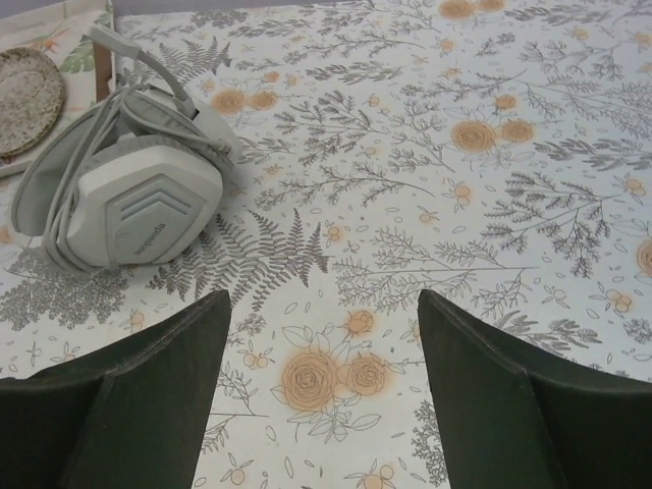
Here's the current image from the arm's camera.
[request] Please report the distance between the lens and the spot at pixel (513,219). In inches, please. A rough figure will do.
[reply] 13 in
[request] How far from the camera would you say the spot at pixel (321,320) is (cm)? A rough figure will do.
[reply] 31 cm
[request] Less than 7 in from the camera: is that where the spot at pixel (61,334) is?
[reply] no
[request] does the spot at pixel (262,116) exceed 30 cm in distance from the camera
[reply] yes
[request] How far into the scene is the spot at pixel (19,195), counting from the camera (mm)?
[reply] 357 mm
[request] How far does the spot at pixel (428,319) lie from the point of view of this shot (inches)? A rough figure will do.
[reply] 5 in
